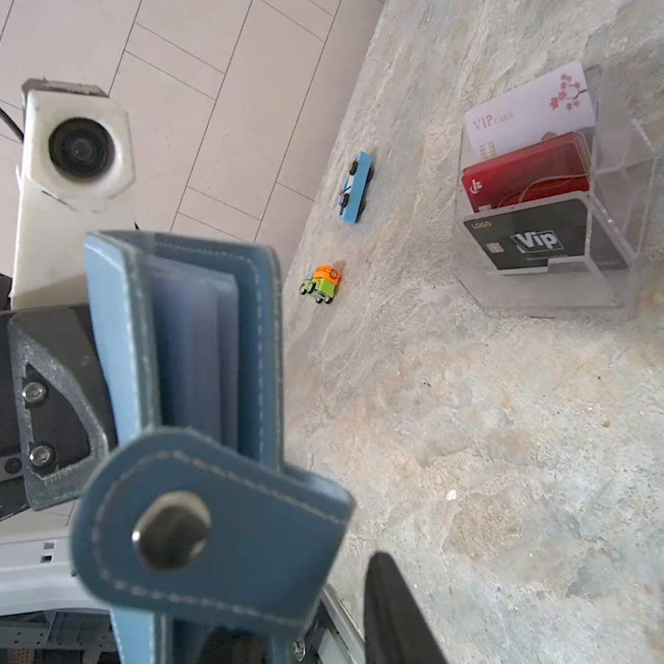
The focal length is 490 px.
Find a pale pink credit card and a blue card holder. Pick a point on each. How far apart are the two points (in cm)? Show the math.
Pale pink credit card: at (546, 107), depth ≈ 29.5 cm
Blue card holder: at (249, 586), depth ≈ 7.2 cm
Gap in the image plane ≈ 21.1 cm
Depth gap = 29.5 - 7.2 = 22.3 cm
Straight-line distance = sqrt(gap in the image plane^2 + depth gap^2) = sqrt(21.1^2 + 22.3^2) = 30.7 cm
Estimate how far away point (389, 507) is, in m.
0.397
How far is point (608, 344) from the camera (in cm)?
28.3
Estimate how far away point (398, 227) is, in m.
0.507
